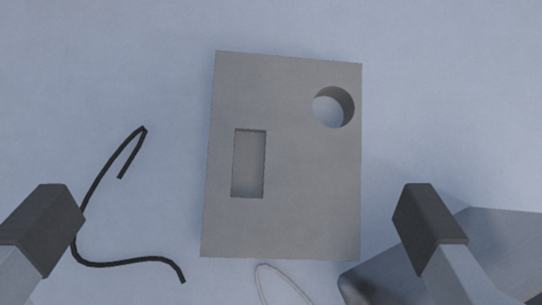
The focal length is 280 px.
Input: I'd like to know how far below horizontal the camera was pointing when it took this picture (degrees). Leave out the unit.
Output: 81
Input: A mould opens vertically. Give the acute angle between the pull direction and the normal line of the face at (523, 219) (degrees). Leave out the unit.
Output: 90
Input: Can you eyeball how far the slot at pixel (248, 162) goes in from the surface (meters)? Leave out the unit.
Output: 0.012
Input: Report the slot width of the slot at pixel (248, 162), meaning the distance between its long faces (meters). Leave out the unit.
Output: 0.023
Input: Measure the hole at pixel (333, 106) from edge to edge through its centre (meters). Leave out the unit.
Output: 0.033
